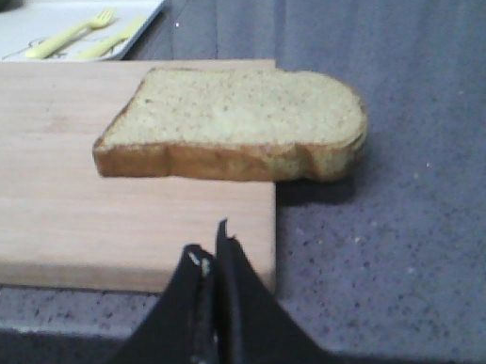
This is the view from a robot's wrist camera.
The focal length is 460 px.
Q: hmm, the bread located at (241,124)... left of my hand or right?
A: Right for the bread located at (241,124).
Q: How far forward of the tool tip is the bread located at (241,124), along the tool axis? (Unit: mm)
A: It's 148 millimetres.
